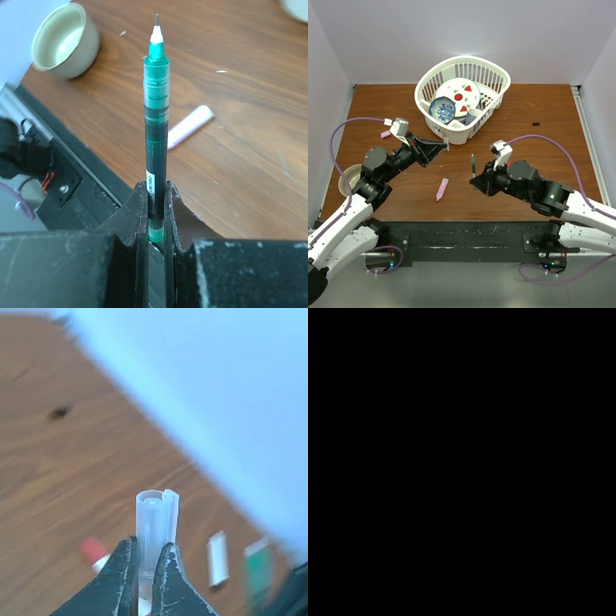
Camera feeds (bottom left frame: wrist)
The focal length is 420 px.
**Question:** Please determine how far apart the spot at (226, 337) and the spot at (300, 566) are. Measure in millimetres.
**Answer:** I'd say 603 mm.

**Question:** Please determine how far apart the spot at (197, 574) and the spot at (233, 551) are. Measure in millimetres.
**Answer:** I'd say 113 mm.

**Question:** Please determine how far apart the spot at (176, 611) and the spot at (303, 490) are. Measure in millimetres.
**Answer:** I'd say 753 mm.

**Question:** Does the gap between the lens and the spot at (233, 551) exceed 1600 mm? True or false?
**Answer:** false

